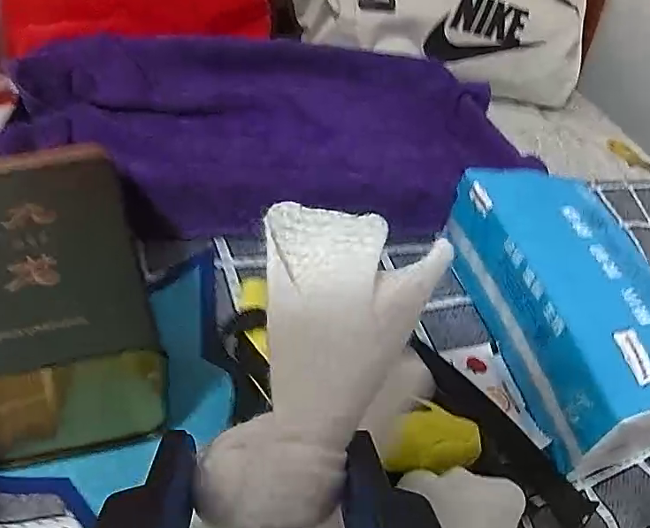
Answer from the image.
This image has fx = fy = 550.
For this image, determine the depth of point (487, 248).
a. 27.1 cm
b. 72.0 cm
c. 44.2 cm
a.
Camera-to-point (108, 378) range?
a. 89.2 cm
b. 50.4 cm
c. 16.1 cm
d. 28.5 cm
c.
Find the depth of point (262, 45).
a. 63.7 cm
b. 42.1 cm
b.
